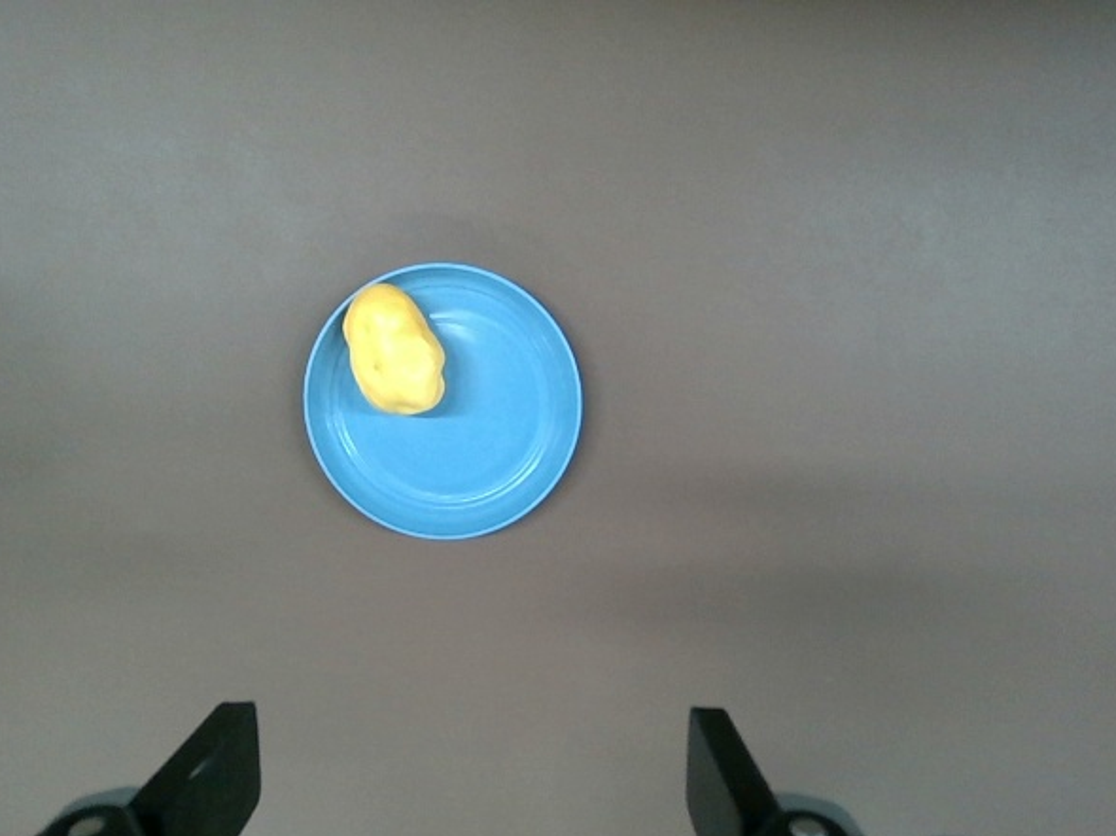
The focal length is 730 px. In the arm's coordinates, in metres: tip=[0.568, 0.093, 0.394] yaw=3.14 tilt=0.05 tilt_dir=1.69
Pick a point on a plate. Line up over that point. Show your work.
Plate: at (487, 454)
Spot straight below the gripper: (505, 453)
Gap right in the picture ≈ -0.014 m
Gap up in the picture ≈ -0.001 m
Picture right, in the arm's axes = (cos(yaw), sin(yaw)) = (cos(3.14), sin(3.14)) = (-1.000, 0.002)
Picture up, in the arm's axes = (-sin(yaw), cos(yaw)) = (-0.002, -1.000)
Move = gap right × picture right + gap up × picture up = -0.014 × (-1.000, 0.002) + (-0.001) × (-0.002, -1.000) = (0.014, 0.001) m
New position = tip + move = (0.568, 0.093) + (0.014, 0.001) = (0.582, 0.094) m
Distance to move = √(0.014² + 0.001²) = 0.014 m
Lined up before the move (within 0.02 m)? 0.014 < 0.02, so yes
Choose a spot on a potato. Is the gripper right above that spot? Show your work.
Potato: at (394, 350)
Spot straight below the gripper: (505, 453)
Gap right in the picture ≈ -0.071 m
Gap up in the picture ≈ 0.077 m
Picture right, in the arm's axes = (cos(yaw), sin(yaw)) = (cos(3.14), sin(3.14)) = (-1.000, 0.002)
Picture up, in the arm's axes = (-sin(yaw), cos(yaw)) = (-0.002, -1.000)
Move = gap right × picture right + gap up × picture up = -0.071 × (-1.000, 0.002) + 0.077 × (-0.002, -1.000) = (0.071, -0.077) m
New position = tip + move = (0.568, 0.093) + (0.071, -0.077) = (0.639, 0.016) m
Distance to move = √(0.071² + (-0.077)²) = 0.105 m
Lined up (within 0.02 m)? 0.105 ≥ 0.02, so no
